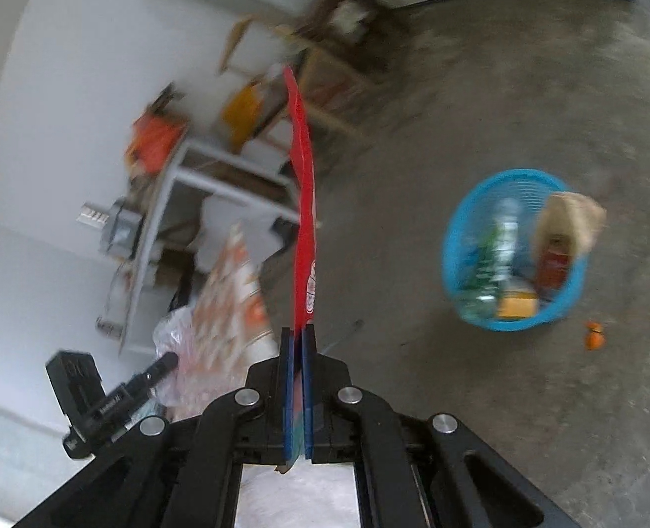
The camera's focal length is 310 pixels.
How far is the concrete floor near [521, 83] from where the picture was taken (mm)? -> 602 millimeters.
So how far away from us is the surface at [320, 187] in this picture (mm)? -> 1472 millimeters.
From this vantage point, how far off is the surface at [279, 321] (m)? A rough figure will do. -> 1.43 meters.
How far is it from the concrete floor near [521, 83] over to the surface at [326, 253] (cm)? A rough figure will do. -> 95 centimeters.
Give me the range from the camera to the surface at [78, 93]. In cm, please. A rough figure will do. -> 152 centimeters.
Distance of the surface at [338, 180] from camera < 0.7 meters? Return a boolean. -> False
